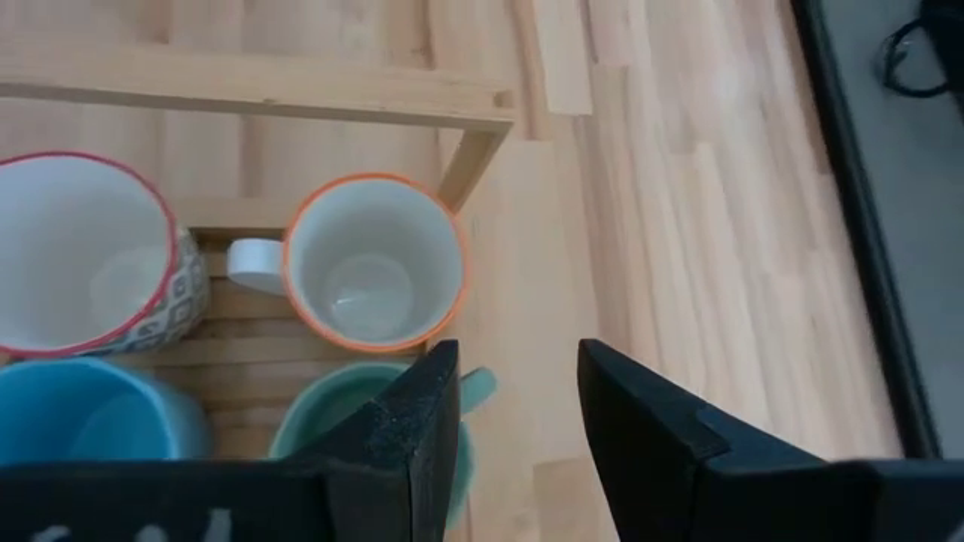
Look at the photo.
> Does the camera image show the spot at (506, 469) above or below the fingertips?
Below
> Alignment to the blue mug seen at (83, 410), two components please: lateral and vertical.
Left 22.1cm, down 10.2cm
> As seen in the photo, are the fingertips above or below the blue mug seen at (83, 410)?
Above
